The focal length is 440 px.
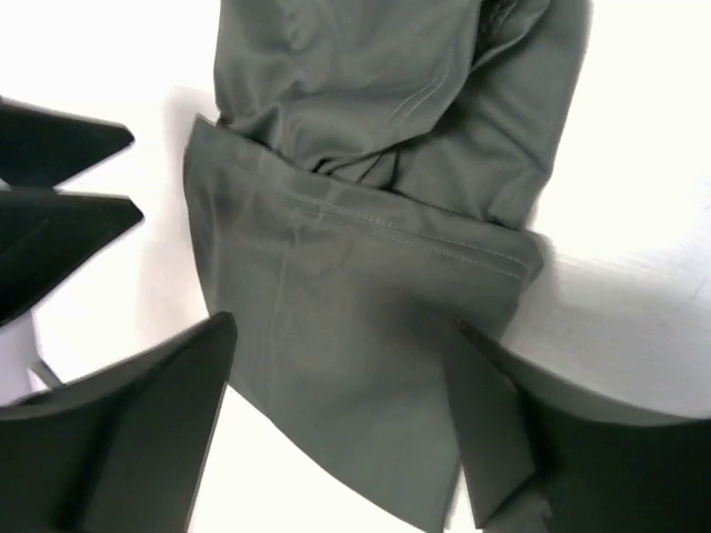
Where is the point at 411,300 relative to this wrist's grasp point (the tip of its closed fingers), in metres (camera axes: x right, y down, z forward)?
(0.035, -0.003, 0.076)

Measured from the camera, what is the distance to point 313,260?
0.834ft

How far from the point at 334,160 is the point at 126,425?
179 mm

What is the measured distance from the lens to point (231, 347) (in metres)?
0.147

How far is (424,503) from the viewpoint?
0.252m

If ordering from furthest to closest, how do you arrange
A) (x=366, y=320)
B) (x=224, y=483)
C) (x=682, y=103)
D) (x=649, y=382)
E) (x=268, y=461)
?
(x=224, y=483), (x=268, y=461), (x=366, y=320), (x=649, y=382), (x=682, y=103)

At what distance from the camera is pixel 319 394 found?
0.899ft

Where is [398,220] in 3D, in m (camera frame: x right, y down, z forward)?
(0.021, -0.026, 0.217)

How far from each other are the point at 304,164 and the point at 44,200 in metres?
0.124

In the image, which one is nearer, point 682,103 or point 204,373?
point 204,373

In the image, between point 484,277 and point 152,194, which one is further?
point 152,194

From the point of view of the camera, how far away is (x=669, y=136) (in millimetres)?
152

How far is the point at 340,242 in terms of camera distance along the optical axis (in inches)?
9.41

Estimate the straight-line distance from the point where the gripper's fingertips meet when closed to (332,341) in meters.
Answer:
0.114

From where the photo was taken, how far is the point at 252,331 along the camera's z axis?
0.302 meters

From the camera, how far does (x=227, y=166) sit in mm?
285

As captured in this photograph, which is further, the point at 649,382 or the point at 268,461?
the point at 268,461

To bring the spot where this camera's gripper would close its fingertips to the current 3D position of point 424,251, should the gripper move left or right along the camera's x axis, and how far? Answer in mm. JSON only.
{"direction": "right", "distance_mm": 40}

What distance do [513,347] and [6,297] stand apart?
237 millimetres

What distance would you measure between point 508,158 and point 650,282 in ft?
0.244

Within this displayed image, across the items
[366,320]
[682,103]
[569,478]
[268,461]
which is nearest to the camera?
[569,478]

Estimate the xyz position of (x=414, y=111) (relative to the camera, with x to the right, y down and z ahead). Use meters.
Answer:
(0.026, -0.070, 0.188)

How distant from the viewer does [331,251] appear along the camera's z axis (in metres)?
0.244

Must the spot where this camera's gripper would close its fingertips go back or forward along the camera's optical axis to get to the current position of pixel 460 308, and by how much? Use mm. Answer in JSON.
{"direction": "forward", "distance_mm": 58}

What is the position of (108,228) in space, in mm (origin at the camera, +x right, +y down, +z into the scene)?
(-116, -21, 202)

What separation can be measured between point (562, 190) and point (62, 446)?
0.595 ft

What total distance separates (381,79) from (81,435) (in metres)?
0.189
